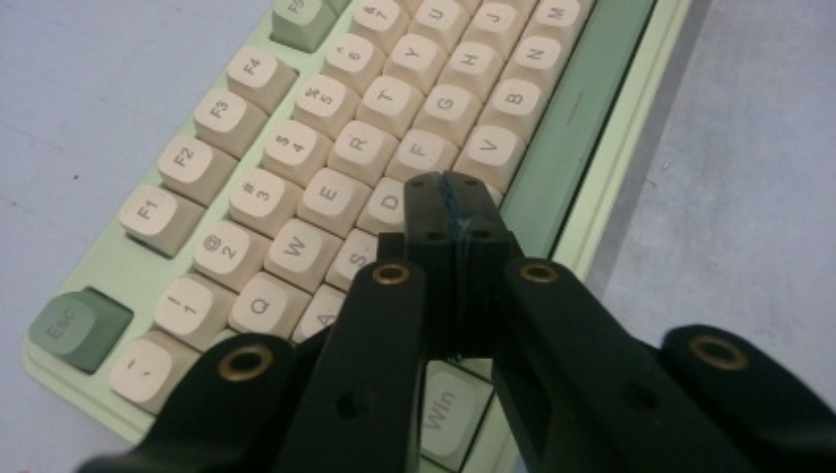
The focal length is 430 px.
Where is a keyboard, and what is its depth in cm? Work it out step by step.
Location: (373, 93)
Edge pixels: (75, 269), (670, 48)
Span in pixels = sqrt((670 - 75)^2 + (269 - 48)^2) = 635 px
Real span: about 20.6 cm
Depth = focal length * real span / span in pixels = 430 * 20.6 / 635 = 13.9 cm
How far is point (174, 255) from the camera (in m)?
0.130
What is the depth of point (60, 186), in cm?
18.6
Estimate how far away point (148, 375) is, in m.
0.112
